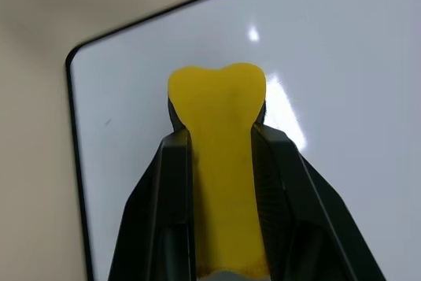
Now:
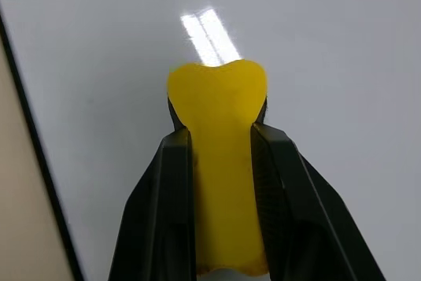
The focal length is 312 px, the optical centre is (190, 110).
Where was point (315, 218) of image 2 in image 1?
on the gripper
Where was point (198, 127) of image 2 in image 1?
moved
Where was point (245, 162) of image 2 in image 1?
moved
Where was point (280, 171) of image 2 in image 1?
on the gripper
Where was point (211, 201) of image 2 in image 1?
moved
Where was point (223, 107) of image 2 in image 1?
moved
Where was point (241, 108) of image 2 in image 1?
moved
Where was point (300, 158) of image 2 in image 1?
on the gripper
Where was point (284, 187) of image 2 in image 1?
on the gripper
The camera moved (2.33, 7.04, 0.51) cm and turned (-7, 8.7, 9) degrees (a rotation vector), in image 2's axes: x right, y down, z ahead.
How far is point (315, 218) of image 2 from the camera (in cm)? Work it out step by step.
Match in image 1: it moves with the camera, so can't triangulate
Depth ≈ 6.0 cm
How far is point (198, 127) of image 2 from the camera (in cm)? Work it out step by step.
Match in image 1: it moved, so can't triangulate
Depth ≈ 9.6 cm
